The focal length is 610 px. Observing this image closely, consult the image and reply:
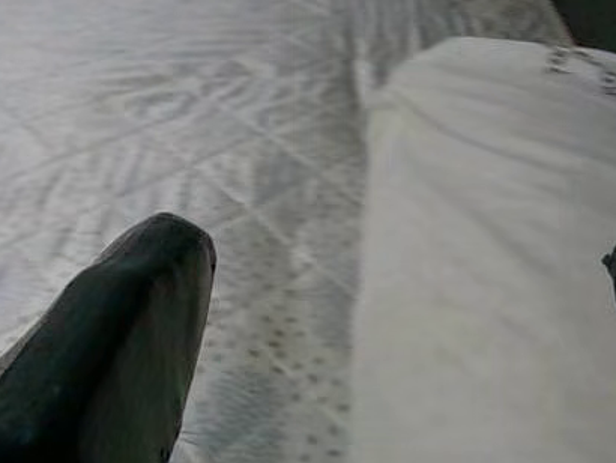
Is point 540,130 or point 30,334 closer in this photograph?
point 30,334

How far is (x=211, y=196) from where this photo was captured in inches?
25.85

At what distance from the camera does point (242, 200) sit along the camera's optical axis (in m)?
0.650

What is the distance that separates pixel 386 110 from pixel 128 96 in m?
0.375

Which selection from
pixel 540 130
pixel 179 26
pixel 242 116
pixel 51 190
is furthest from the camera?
pixel 179 26

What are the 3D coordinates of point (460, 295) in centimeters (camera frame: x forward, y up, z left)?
(36.2, -3.8, -9.2)

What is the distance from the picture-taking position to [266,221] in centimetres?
62.7

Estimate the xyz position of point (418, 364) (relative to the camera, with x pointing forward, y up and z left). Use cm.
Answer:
(34.8, -7.6, -6.4)

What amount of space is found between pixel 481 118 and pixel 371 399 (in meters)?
0.248

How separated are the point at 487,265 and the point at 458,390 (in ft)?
0.274

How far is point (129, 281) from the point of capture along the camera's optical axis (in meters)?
0.076

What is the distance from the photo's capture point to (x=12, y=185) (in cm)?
67.5

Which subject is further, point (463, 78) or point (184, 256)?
point (463, 78)

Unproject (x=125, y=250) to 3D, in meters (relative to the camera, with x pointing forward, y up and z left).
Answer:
(0.085, -0.003, 0.024)

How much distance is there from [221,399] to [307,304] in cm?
11.5

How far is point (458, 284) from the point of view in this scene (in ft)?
1.207

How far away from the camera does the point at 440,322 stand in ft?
1.171

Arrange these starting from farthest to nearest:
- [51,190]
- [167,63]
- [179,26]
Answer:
[179,26] → [167,63] → [51,190]

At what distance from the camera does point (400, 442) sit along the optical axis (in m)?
0.327

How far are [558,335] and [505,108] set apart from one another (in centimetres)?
22.8

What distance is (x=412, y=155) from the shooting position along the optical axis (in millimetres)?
485

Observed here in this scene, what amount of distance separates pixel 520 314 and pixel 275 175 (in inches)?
15.47
